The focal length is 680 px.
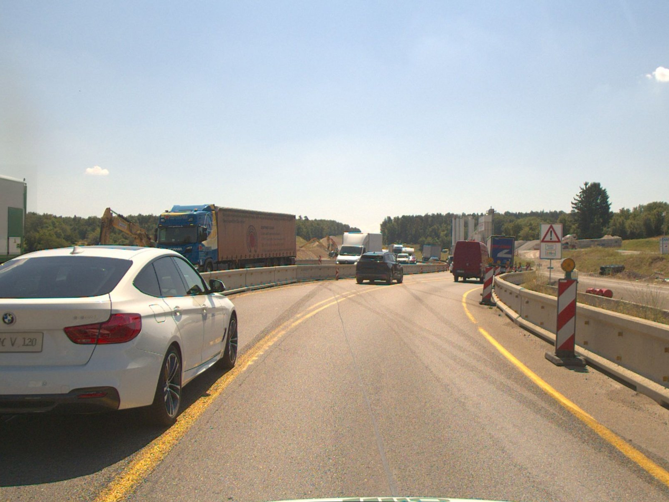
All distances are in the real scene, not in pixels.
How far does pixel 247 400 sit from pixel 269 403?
243 millimetres

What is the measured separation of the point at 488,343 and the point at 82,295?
861 cm

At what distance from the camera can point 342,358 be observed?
32.5 ft

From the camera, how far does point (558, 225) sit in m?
38.9

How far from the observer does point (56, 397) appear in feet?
13.5

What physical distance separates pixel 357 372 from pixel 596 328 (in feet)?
12.7

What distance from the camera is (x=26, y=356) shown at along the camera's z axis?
4.17 metres

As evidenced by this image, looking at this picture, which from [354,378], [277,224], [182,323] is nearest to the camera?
[182,323]

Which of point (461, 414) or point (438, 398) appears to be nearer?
point (461, 414)

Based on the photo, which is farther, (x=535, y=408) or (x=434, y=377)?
(x=434, y=377)

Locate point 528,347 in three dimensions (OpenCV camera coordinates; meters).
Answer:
(3.35, 1.58, 11.54)

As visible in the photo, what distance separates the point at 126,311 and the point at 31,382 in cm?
106

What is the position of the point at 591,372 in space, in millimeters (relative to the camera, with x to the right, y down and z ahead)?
(3620, 1622, 9381)

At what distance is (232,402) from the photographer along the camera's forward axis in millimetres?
6986

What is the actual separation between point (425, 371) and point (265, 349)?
2.93 meters

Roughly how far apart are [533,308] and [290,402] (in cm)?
877

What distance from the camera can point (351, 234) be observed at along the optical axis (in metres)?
54.0

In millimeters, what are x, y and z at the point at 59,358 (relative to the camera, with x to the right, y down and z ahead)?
(-1689, 628, 4224)

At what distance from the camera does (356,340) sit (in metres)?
12.0

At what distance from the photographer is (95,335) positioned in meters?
4.36

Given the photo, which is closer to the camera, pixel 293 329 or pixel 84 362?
pixel 84 362

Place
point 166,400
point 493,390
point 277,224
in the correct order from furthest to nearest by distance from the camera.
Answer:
1. point 277,224
2. point 493,390
3. point 166,400

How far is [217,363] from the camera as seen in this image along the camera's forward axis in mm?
7753
